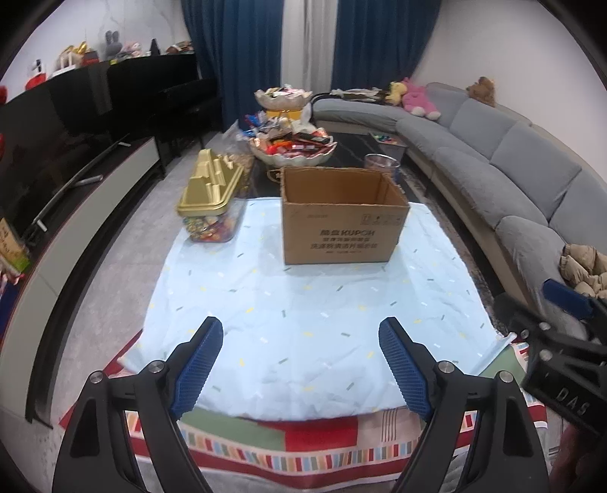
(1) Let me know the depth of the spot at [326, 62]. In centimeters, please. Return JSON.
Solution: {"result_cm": 195.8}
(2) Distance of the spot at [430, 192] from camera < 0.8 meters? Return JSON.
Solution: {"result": false}
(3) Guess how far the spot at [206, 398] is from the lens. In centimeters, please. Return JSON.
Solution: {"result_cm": 28.8}
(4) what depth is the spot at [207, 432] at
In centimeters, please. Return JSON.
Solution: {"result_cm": 23.7}
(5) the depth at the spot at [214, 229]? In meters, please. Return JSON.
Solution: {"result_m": 0.497}
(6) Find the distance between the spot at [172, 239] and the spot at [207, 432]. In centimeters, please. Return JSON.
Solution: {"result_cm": 111.1}
